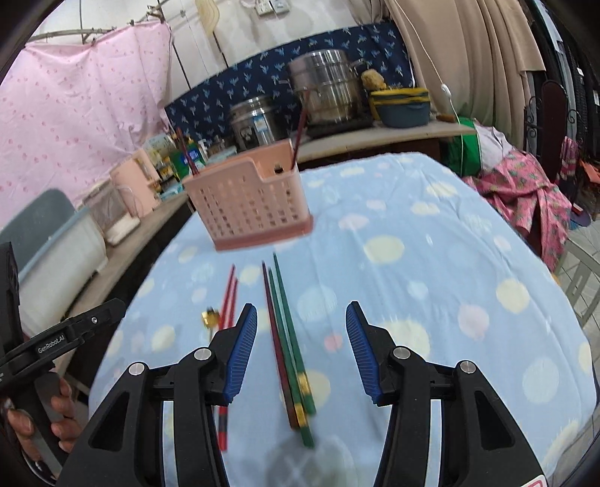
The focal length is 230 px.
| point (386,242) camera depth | 11.7 inches |
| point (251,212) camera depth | 14.0 inches |
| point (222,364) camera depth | 2.9 inches |
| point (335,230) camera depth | 14.0 inches |
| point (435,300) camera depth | 8.2 inches |
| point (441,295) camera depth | 8.3 inches |
